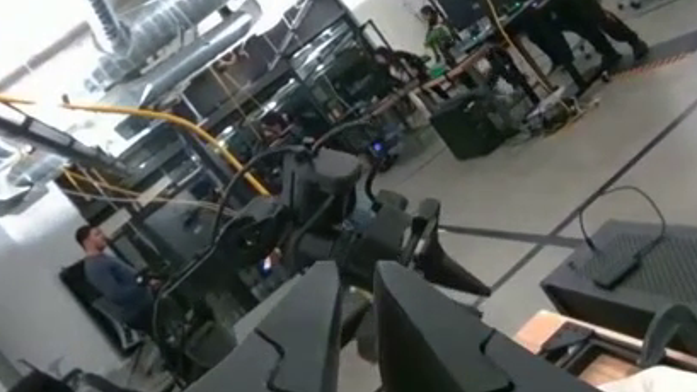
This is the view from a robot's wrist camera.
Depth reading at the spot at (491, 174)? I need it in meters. Close to 4.80 m.
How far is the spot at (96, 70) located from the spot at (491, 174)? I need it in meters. Roughly 3.51 m.
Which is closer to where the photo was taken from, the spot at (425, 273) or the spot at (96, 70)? The spot at (425, 273), it seems.
